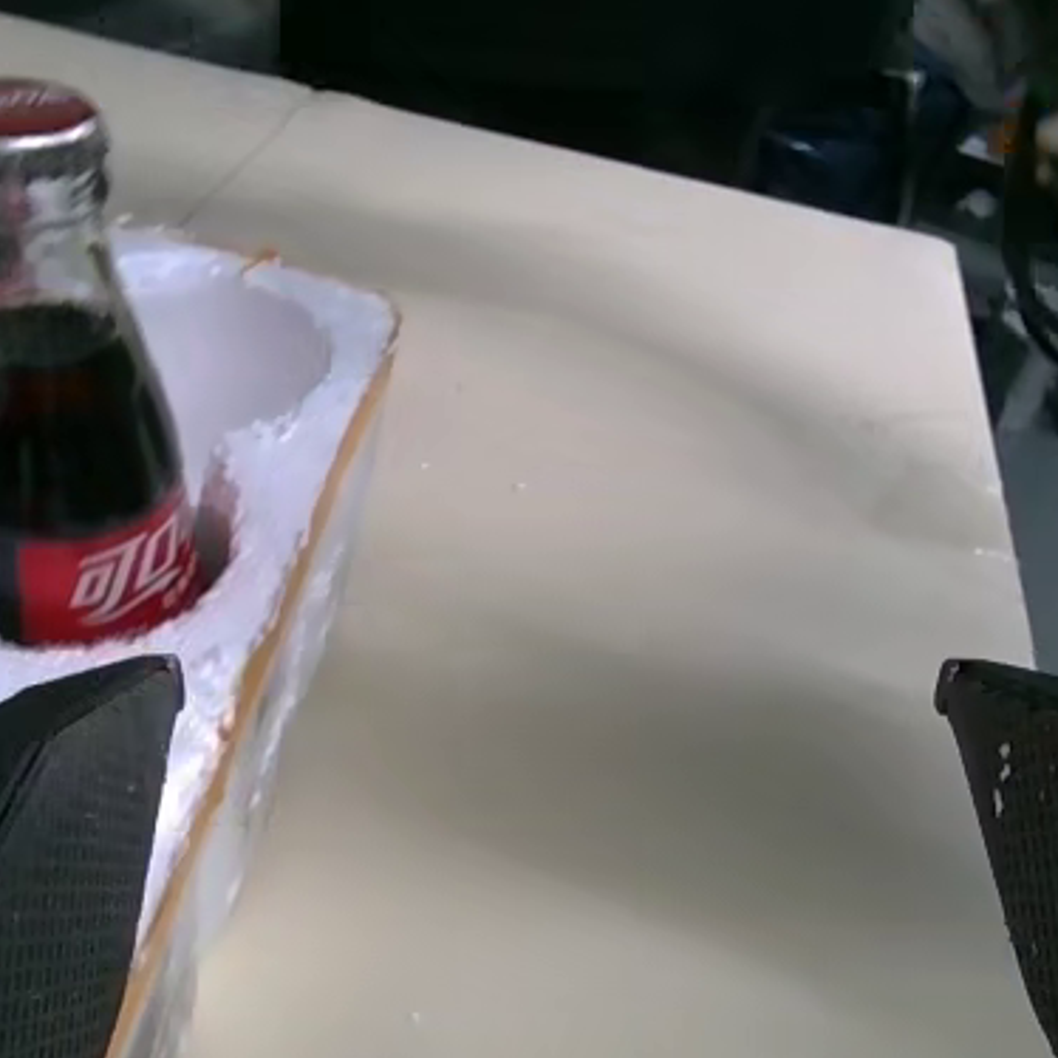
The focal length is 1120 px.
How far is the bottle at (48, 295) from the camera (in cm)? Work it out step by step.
Real size ≈ 9.9 cm
Opposite edges: (33, 81), (73, 640)
Apparent size = √((73 - 33)² + (640 - 81)²) = 560 px
Depth = focal length × real size / apparent size = 1120 × 9.9 / 560 = 19.8 cm
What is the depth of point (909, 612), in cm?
40.1
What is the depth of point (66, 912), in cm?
7.5
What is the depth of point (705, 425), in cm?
47.1
